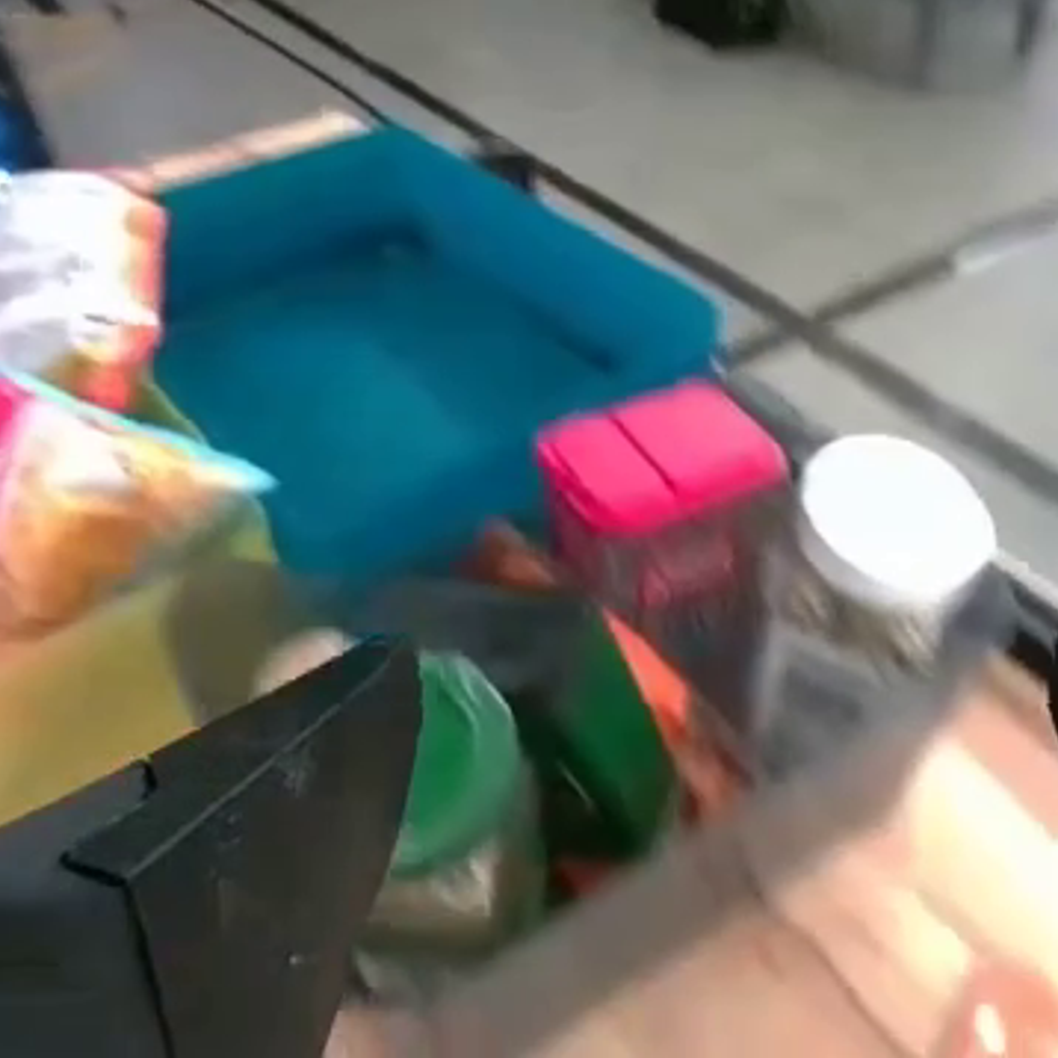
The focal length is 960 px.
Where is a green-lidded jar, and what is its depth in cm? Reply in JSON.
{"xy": [459, 896], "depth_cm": 18.5}
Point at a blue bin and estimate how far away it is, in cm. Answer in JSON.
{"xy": [409, 317], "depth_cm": 48.7}
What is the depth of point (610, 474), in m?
0.28
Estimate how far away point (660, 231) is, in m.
2.32
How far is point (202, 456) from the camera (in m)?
0.29
